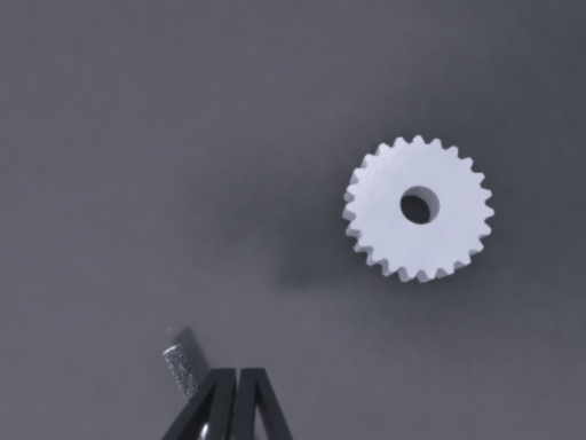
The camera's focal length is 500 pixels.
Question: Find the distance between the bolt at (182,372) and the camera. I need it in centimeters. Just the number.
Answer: 14.1

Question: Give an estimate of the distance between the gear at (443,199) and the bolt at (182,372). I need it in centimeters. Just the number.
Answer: 9.2

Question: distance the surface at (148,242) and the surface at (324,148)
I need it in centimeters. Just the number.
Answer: 6.5

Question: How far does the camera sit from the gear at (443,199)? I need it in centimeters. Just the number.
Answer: 15.0

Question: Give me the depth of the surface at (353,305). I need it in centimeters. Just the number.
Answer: 15.4

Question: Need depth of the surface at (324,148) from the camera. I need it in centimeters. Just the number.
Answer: 16.5

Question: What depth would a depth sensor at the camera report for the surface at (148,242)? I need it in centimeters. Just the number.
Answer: 15.7

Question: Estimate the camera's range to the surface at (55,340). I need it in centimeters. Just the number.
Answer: 15.0

